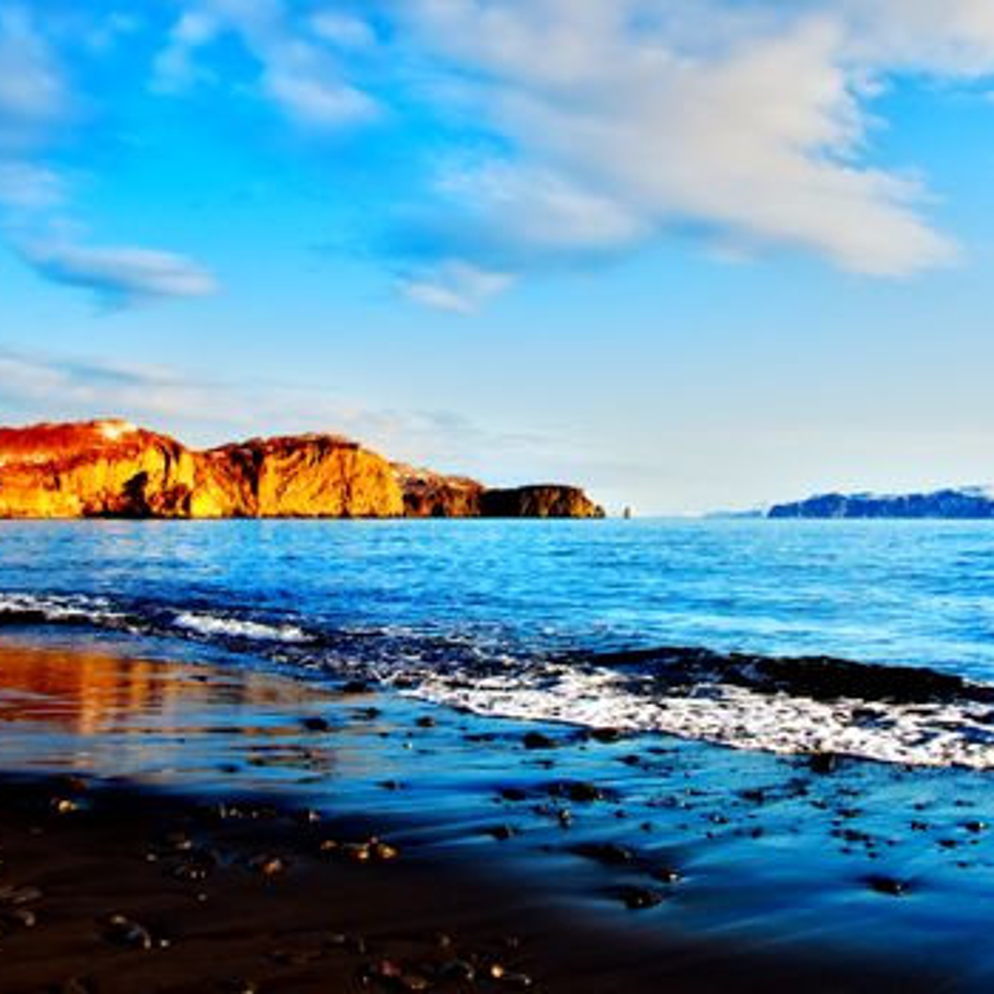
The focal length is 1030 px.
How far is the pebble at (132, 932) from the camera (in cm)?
557.0
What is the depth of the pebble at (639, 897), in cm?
657.2
